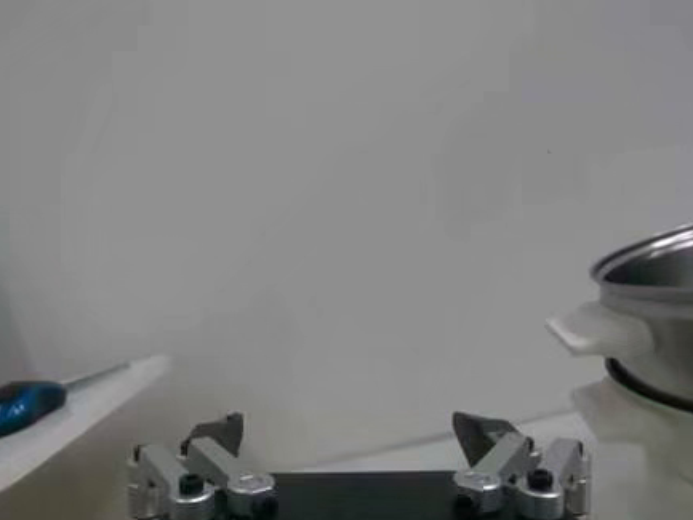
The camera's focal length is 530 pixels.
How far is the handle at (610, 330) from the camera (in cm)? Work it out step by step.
Actual span ≈ 6.9 cm
Endpoints: (547, 327), (648, 332)
Span in the image = √((648 − 547)² + (332 − 327)²) = 101 px
Distance from the camera = focal length × actual span ÷ span in the image = 530 × 6.9 ÷ 101 = 36.2 cm
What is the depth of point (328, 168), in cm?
67.4
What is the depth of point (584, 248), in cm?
64.1
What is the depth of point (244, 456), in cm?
74.5
